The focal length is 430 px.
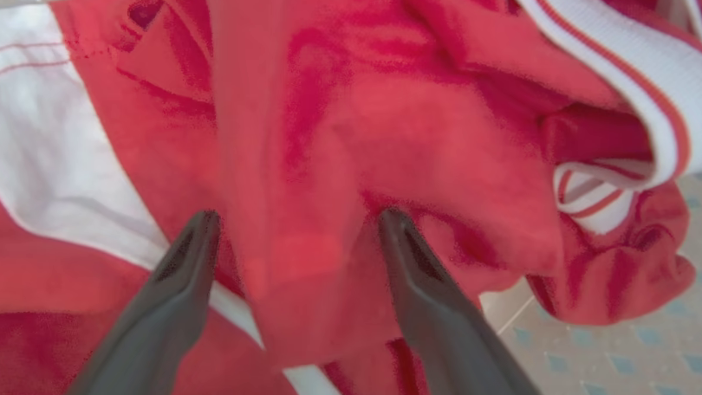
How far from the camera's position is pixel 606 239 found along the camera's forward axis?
0.441 feet

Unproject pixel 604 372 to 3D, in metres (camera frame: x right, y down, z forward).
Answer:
(0.079, 0.055, 0.138)

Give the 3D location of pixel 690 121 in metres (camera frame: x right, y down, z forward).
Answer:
(0.070, -0.016, 0.091)

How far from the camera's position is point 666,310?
138 mm

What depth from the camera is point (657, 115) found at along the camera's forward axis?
0.092m

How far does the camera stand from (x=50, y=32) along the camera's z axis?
0.381ft

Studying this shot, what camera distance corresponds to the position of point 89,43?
122 mm

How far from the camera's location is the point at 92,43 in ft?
0.403

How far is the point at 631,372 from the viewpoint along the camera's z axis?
0.134m

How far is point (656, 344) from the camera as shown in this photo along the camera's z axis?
0.134 meters

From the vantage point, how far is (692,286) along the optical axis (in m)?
0.137

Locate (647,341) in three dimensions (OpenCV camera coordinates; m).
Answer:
(0.091, 0.044, 0.136)

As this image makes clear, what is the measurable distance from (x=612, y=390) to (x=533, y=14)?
113 millimetres

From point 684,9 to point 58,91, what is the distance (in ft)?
0.526
